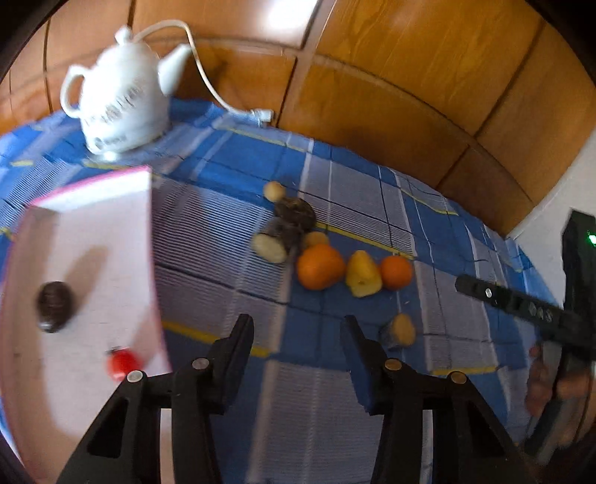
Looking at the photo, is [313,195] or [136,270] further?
[313,195]

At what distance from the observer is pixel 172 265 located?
0.588 ft

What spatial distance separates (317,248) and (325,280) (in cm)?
2.9

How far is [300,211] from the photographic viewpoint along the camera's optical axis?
232 mm

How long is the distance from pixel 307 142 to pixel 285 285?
0.925ft

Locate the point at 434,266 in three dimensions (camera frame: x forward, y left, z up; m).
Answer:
(0.293, -0.204, -0.011)

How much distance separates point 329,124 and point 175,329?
0.417 meters

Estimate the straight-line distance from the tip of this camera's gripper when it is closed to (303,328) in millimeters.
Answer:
64

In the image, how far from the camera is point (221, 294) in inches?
7.13

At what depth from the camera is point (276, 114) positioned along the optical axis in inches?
14.63

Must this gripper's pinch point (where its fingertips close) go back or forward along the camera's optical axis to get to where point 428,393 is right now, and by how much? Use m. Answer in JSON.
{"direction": "back", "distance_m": 0.072}

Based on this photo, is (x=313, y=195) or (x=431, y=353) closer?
(x=431, y=353)

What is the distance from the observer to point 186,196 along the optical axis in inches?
8.78

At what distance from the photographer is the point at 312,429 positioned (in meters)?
0.140

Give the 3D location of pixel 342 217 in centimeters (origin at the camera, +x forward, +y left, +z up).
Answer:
(28.3, -5.8, 5.3)

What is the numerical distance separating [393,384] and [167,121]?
0.415 m

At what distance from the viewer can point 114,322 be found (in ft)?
0.438

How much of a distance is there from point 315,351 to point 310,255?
8.2 cm

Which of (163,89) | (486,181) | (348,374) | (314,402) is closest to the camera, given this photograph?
(314,402)

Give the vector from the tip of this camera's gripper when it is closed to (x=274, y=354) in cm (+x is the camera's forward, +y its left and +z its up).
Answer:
(3.8, 1.7, -4.0)

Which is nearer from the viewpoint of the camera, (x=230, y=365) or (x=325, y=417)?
(x=230, y=365)

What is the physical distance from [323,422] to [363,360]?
114 mm

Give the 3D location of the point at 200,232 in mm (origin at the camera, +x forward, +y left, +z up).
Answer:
(205, 92, 26)

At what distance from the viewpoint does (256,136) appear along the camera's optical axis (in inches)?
13.11

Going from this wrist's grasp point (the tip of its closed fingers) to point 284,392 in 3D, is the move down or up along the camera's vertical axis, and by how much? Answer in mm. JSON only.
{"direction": "down", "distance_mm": 66}

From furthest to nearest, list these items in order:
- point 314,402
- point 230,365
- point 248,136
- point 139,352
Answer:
point 248,136
point 314,402
point 139,352
point 230,365

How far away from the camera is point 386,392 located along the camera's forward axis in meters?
0.062
